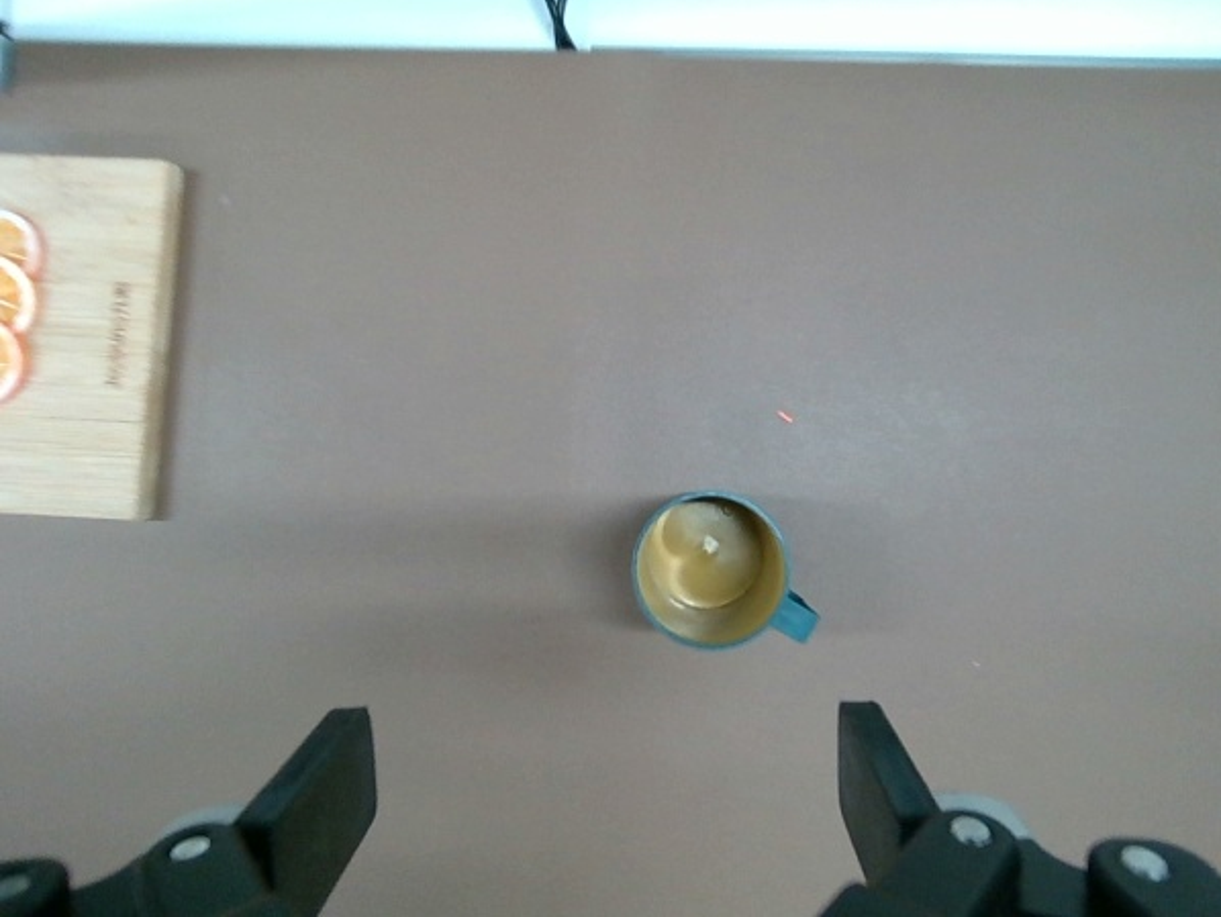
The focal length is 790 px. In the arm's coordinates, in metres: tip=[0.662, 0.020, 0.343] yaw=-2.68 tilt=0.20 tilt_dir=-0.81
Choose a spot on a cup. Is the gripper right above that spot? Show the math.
Cup: at (709, 560)
Spot straight below the gripper: (669, 565)
Offset right in the image ≈ 0.025 m
Offset up in the image ≈ 0.003 m
Image right, in the arm's axes = (cos(yaw), sin(yaw)) = (cos(-2.68), sin(-2.68)) = (-0.895, -0.445)
Image up, in the arm's axes = (-sin(yaw), cos(yaw)) = (0.445, -0.895)
Move = offset right × image right + offset up × image up = 0.025 × (-0.895, -0.445) + 0.003 × (0.445, -0.895) = (-0.021, -0.014) m
Goal = tip + move = (0.662, 0.020) + (-0.021, -0.014) = (0.641, 0.006) m
Length of the move = √((-0.021)² + (-0.014)²) = 0.025 m
Lined up (within 0.02 m)? 0.025 ≥ 0.02, so no
